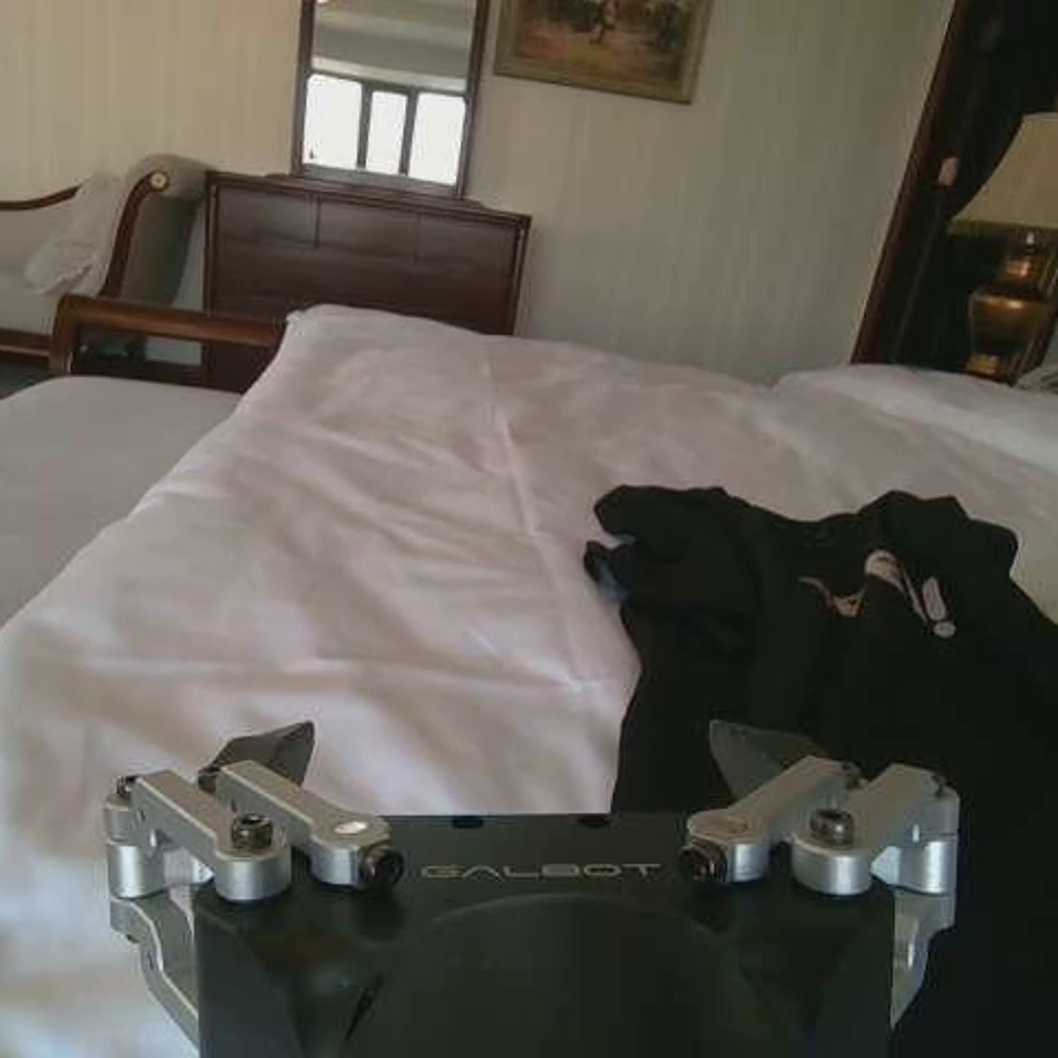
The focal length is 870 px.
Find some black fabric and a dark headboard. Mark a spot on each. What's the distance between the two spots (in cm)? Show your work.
Black fabric: at (876, 633), depth ≈ 55.5 cm
Dark headboard: at (294, 243), depth ≈ 311.6 cm
Difference across the image ≈ 143.3 cm
Depth difference = 311.6 − 55.5 = 256.1 cm
Distance = √(difference across the image² + depth difference²) = √(143.3² + 256.1²) = 293.5 cm
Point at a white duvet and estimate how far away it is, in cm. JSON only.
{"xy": [353, 563], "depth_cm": 55.4}
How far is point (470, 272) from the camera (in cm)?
318.2
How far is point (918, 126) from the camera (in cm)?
348.7
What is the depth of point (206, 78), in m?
3.335
